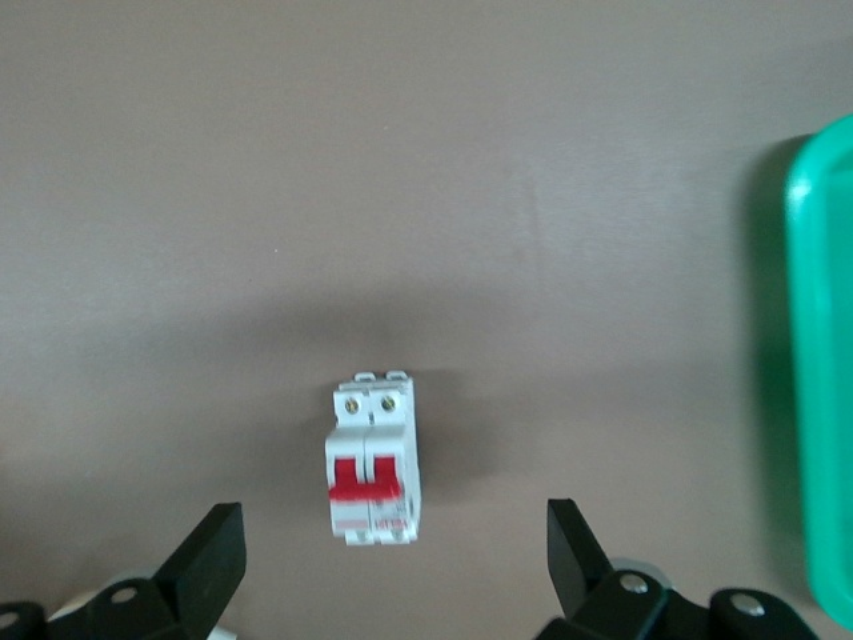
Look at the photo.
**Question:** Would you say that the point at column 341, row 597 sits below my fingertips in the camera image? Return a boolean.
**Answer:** True

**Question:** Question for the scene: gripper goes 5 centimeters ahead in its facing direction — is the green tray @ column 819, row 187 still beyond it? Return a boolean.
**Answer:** True

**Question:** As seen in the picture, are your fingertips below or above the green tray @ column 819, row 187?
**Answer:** Below

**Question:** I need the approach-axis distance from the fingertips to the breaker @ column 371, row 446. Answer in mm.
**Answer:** 65

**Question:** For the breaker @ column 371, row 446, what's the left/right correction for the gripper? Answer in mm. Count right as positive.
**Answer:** -14

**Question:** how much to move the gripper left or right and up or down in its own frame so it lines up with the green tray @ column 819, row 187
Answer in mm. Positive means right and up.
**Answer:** [+195, +114]

